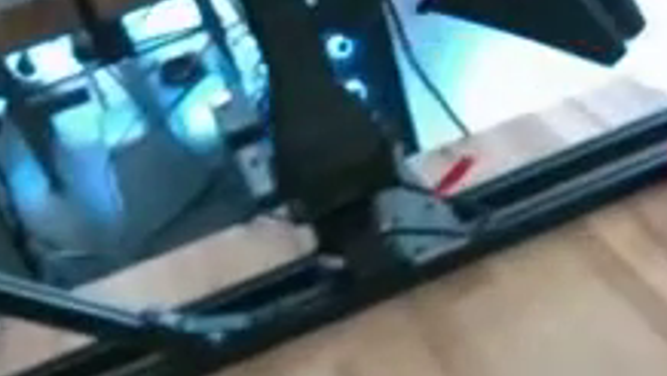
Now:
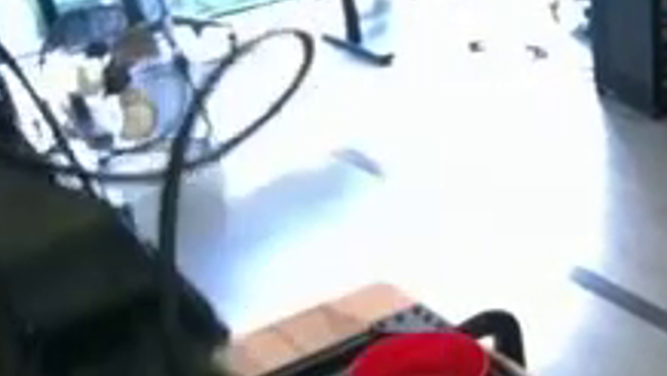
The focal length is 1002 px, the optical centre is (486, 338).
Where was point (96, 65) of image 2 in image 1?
out of view
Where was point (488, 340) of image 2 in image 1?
out of view
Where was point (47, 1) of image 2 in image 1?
out of view
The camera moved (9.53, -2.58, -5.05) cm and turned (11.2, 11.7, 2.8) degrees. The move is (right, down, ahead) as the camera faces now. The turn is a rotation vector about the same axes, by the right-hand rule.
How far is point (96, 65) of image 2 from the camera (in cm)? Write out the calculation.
In image 1: out of view, so can't triangulate
Estimated depth ≈ 411.3 cm
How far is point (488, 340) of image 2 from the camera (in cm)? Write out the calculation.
In image 1: out of view, so can't triangulate
Estimated depth ≈ 94.7 cm
